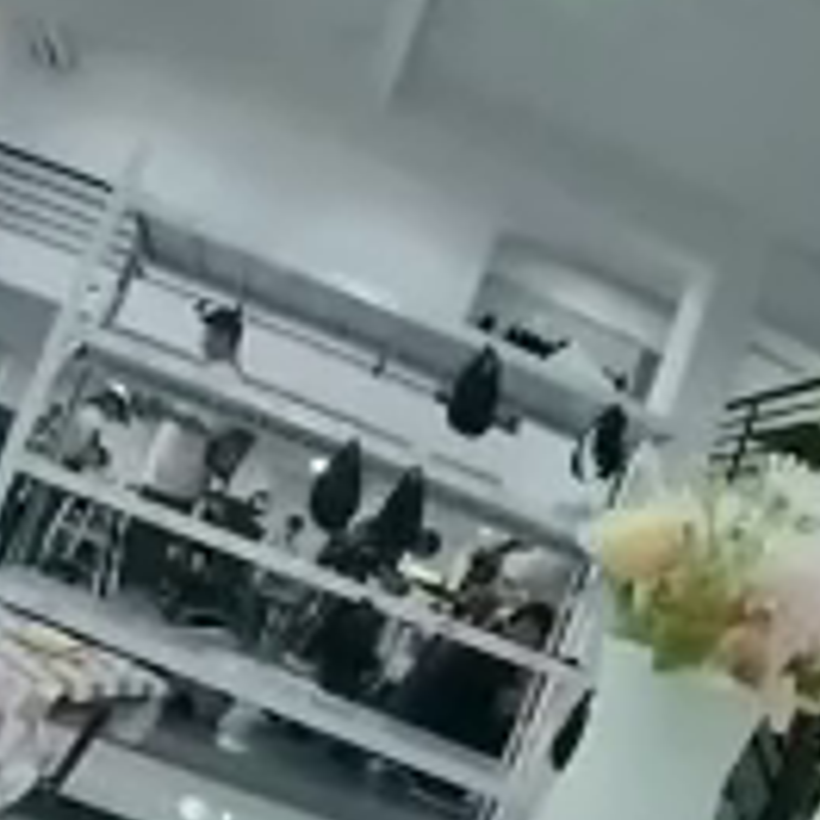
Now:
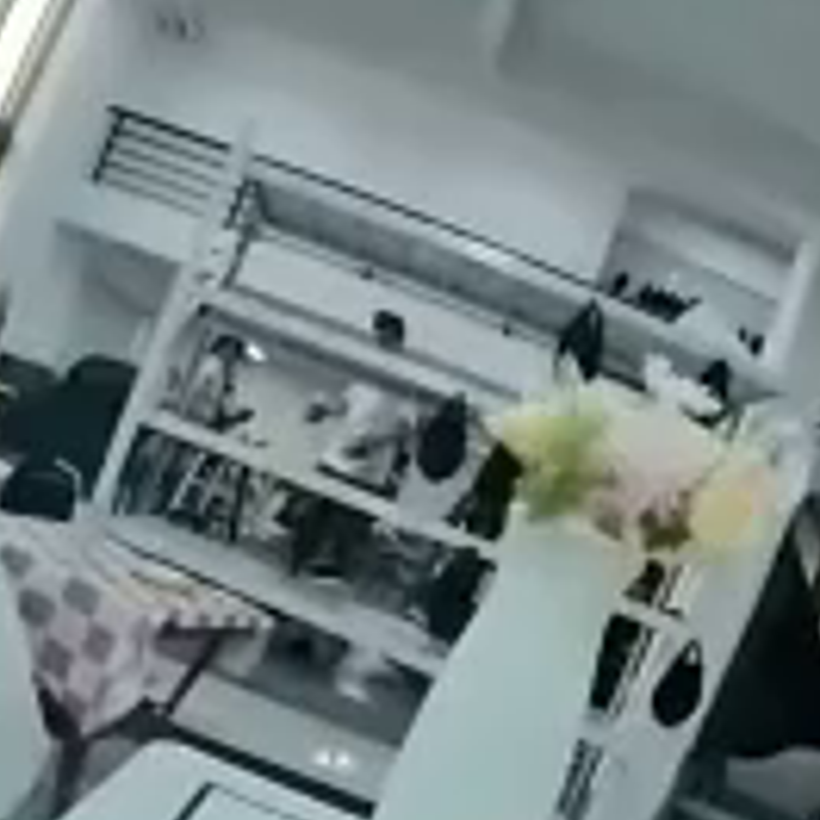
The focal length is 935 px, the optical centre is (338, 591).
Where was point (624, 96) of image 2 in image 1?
[515, 139]
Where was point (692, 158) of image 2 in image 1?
[576, 201]
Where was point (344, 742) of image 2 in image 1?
[225, 800]
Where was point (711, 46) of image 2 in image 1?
[605, 91]
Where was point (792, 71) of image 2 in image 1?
[685, 118]
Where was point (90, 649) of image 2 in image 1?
out of view
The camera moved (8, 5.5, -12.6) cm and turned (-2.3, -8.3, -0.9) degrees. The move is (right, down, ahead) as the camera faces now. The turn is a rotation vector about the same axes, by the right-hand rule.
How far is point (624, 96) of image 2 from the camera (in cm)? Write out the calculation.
Match in image 1: (515, 139)
Lens distortion: too large to triangulate
Depth by eye ≈ 319.6 cm
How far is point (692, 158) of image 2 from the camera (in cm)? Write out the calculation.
Match in image 1: (576, 201)
Lens distortion: too large to triangulate
Depth by eye ≈ 321.2 cm
